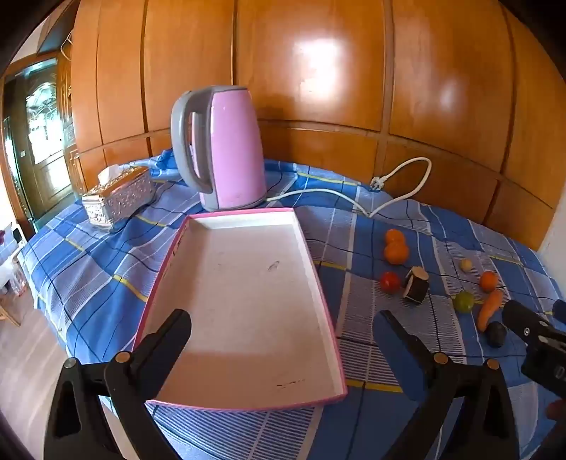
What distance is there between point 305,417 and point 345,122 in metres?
0.553

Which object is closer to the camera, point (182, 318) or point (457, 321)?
point (182, 318)

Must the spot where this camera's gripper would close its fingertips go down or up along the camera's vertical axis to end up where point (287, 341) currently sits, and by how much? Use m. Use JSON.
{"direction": "down", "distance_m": 0.060}

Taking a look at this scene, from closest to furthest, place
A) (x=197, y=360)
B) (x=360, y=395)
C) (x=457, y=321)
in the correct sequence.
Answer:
(x=360, y=395) → (x=197, y=360) → (x=457, y=321)

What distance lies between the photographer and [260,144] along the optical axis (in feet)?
1.281

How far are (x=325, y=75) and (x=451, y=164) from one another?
0.384 metres

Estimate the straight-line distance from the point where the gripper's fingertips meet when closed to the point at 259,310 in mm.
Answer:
113

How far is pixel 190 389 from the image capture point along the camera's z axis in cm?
15.6

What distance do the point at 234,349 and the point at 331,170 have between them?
479 mm

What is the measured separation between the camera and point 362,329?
215 mm

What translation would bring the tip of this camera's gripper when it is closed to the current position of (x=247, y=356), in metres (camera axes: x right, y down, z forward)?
(-0.032, 0.071, 0.060)

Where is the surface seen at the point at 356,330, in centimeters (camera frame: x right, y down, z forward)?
(8.2, 9.1, 21.5)

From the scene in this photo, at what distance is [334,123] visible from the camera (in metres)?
0.458

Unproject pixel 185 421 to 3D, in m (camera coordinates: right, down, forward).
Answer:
(-0.084, 0.154, 0.131)

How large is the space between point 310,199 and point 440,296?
1.051 ft

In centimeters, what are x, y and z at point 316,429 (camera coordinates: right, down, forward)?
(3.0, 15.4, 13.3)

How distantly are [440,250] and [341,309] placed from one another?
0.267 metres

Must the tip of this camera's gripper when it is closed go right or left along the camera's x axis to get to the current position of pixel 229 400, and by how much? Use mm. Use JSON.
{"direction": "left", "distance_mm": 45}

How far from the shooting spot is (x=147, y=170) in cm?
44.5

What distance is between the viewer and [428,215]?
0.421 m

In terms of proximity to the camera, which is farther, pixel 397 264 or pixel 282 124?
pixel 282 124

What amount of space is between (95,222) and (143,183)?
0.155 meters

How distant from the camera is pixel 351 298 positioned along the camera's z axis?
25.1cm

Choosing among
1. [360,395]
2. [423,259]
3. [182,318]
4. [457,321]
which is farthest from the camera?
[423,259]

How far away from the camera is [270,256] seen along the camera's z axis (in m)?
0.309

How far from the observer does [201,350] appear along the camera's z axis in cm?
19.1

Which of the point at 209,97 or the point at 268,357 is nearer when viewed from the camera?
the point at 268,357
